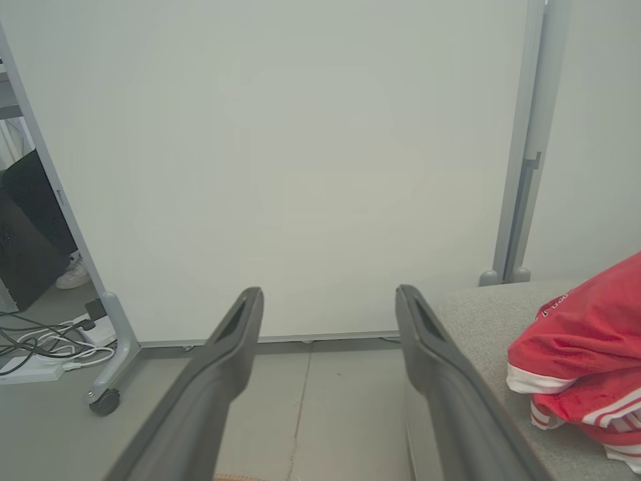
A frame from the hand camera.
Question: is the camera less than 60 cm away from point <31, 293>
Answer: No

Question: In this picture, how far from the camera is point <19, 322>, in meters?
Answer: Around 1.196 m

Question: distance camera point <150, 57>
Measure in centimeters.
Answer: Around 63.2 cm

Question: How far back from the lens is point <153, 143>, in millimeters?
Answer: Around 691 mm

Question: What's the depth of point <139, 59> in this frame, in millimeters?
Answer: Around 635 mm

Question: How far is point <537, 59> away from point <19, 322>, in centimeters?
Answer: Around 175.8 cm

